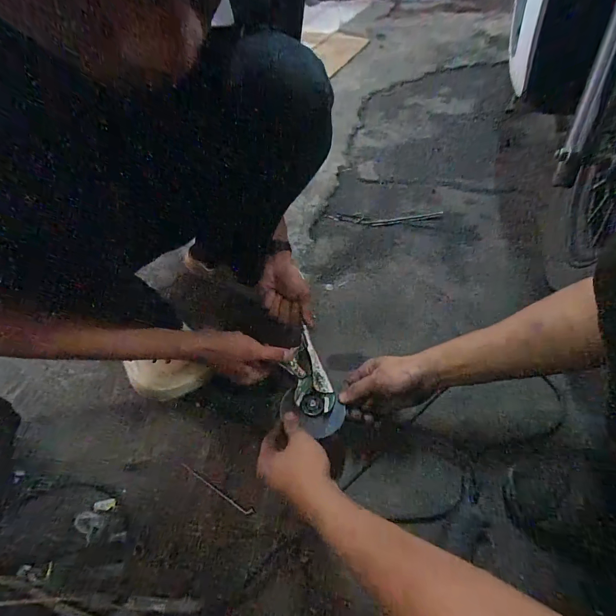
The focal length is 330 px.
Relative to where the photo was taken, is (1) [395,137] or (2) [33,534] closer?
(2) [33,534]

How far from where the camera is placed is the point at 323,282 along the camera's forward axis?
709 millimetres

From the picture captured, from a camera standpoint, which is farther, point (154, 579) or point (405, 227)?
point (405, 227)

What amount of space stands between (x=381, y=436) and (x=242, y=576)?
247mm

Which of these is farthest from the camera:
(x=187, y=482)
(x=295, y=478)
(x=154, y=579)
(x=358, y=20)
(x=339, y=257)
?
(x=358, y=20)

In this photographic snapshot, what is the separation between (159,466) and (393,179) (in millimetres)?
877

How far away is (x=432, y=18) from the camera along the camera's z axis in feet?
6.24

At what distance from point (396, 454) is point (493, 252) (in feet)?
1.61

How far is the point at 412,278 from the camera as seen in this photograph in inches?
27.75

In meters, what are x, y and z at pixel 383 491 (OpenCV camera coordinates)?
(0.102, 0.248, 0.448)

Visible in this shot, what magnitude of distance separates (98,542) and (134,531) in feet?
0.13

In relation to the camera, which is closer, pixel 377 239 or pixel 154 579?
pixel 154 579

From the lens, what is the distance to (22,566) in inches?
15.40

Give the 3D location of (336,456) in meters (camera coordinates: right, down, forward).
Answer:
(0.040, 0.212, 0.473)

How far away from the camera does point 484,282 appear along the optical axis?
0.67 m

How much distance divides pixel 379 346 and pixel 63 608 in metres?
0.54

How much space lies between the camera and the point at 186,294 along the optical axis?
1.836ft

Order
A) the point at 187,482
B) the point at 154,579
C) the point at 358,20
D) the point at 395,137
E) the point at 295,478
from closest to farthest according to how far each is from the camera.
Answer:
the point at 295,478, the point at 154,579, the point at 187,482, the point at 395,137, the point at 358,20

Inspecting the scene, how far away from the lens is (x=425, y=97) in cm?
122.0

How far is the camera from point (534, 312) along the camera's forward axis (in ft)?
1.29

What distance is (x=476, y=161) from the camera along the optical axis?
0.93 metres

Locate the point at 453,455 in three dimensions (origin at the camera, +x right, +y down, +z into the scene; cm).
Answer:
(20.4, 20.6, 46.3)

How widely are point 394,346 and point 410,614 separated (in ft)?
1.34
